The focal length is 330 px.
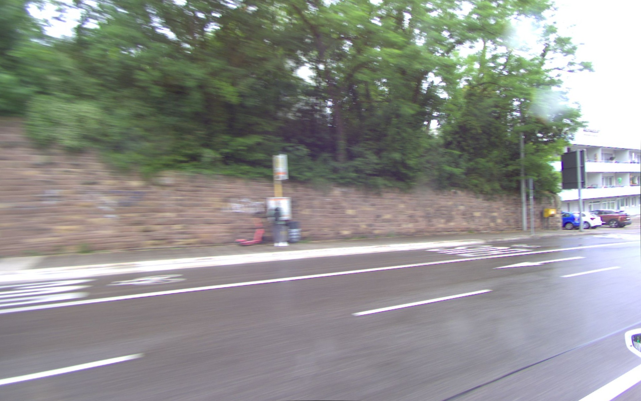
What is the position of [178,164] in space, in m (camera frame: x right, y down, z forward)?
(-5.16, -1.33, 11.78)

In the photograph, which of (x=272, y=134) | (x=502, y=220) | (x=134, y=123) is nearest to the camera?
(x=134, y=123)

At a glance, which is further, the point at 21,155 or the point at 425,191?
the point at 425,191

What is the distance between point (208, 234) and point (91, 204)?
370 centimetres

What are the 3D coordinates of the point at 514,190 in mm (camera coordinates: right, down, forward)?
(13027, -779, 22363)

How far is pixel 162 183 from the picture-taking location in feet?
37.7

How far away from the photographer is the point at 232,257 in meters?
10.1

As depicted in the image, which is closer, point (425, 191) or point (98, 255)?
point (98, 255)

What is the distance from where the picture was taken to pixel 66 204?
1010 centimetres

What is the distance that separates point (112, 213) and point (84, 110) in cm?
322

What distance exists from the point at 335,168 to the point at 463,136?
790 cm

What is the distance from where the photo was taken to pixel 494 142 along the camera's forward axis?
63.2 feet

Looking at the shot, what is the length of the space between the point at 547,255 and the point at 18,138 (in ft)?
54.9

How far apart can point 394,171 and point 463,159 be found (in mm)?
6676

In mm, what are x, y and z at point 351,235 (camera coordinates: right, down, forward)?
(1336, 1458, 15365)

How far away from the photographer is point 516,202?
22464 millimetres

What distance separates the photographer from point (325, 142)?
1829 cm

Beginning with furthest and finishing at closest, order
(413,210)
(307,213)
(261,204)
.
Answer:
1. (413,210)
2. (307,213)
3. (261,204)

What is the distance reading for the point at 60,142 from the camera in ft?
32.7

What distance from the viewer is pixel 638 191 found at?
47.3 m

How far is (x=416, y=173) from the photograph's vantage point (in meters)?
17.3

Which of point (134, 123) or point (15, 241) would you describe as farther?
point (134, 123)

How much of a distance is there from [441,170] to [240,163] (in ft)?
42.3
